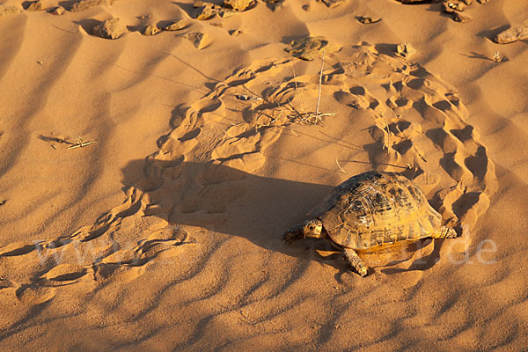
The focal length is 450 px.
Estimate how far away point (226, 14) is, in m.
6.207
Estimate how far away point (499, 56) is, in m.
5.547
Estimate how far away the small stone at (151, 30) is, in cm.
594.1
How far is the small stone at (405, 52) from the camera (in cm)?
567.2
